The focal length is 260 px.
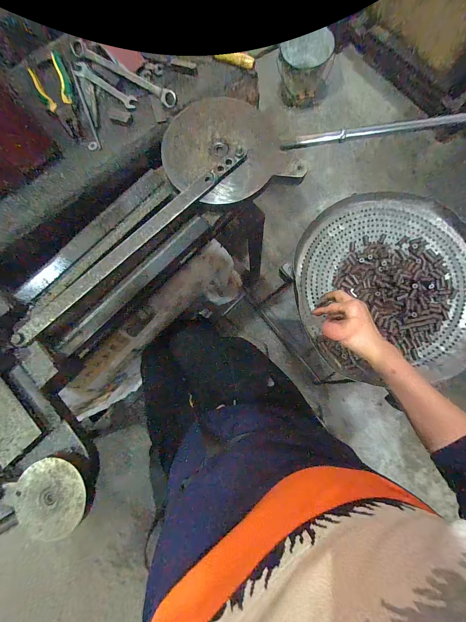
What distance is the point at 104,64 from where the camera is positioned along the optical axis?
51.2cm

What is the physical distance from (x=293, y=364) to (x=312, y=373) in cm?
4.3

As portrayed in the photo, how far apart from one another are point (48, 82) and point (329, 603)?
81.7 centimetres

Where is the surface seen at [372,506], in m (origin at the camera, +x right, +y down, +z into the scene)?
(0.109, 0.152, 0.200)

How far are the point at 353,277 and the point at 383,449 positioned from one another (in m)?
1.04

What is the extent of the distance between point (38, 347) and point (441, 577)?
1.630ft

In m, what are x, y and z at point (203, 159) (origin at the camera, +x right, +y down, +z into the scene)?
(-0.048, -0.251, 0.425)

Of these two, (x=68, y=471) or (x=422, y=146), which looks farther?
(x=422, y=146)

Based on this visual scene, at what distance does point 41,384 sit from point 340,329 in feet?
1.53

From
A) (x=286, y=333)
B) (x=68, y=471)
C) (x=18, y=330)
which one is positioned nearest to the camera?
(x=68, y=471)

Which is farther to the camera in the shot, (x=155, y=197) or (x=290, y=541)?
(x=155, y=197)

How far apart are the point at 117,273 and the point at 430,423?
507 millimetres

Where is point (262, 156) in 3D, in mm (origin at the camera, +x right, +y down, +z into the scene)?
(48, -254, 423)

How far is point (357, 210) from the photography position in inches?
22.67

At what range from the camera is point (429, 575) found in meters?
0.15

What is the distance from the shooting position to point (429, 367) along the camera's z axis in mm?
507

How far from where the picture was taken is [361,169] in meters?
1.34

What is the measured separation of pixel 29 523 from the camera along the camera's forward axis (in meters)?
0.34

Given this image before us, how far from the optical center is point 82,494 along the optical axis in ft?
1.11

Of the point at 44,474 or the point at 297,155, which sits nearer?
the point at 44,474

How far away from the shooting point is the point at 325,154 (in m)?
1.32

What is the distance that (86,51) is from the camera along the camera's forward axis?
0.52m

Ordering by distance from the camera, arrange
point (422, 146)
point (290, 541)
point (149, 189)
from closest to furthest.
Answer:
point (290, 541)
point (149, 189)
point (422, 146)
